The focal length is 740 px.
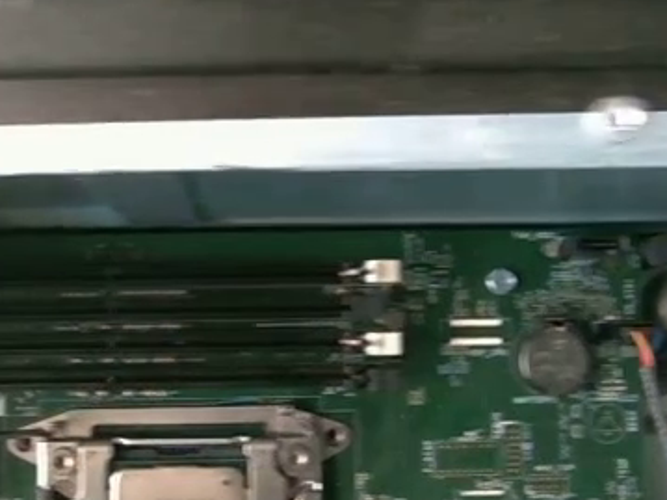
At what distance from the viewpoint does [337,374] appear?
0.729 feet

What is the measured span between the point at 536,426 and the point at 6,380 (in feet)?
0.536

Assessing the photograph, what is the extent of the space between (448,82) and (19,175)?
4.6 centimetres

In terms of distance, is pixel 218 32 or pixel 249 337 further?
pixel 249 337

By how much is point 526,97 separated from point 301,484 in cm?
16.2

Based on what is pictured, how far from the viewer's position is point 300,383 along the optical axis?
22.1 centimetres

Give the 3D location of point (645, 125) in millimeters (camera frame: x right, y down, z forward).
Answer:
(33, -13, 83)

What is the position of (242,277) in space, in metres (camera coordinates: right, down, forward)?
(-0.028, 0.009, 0.221)

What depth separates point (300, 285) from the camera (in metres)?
0.223

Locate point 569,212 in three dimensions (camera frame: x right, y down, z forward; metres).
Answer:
(0.067, -0.010, 0.221)

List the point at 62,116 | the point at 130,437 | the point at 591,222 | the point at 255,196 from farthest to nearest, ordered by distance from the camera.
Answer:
the point at 591,222, the point at 130,437, the point at 255,196, the point at 62,116

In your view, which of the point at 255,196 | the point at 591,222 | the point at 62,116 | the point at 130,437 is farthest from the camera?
the point at 591,222

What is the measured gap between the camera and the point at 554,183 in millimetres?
184

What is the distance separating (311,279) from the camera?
223 millimetres

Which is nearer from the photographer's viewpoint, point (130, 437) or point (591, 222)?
point (130, 437)

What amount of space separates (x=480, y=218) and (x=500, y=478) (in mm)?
80

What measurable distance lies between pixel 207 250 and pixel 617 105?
0.514 feet

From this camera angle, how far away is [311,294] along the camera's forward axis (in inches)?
8.78

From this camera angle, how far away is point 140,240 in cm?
22.0

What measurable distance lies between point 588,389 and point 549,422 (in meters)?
0.016

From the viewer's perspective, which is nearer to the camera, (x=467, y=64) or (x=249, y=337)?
(x=467, y=64)

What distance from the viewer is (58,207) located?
203 millimetres

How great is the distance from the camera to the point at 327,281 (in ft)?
0.734
